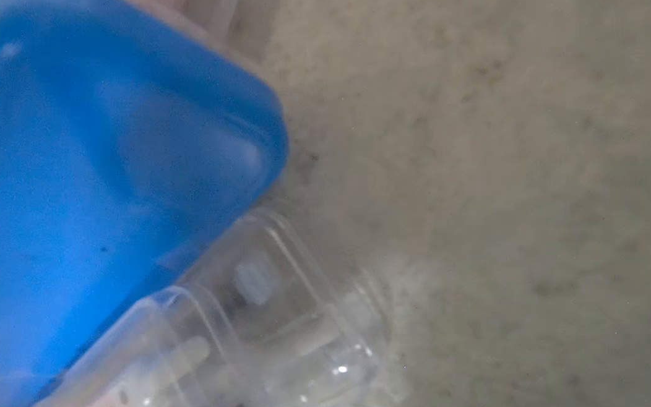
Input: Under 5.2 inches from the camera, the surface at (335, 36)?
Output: yes
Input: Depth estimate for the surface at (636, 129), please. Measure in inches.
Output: 2.7 inches
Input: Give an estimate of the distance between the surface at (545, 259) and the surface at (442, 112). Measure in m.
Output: 0.030 metres
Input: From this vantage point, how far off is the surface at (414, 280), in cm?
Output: 9.2 centimetres
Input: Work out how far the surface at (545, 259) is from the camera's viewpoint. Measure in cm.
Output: 7.8 centimetres
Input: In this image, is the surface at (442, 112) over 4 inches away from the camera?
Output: no
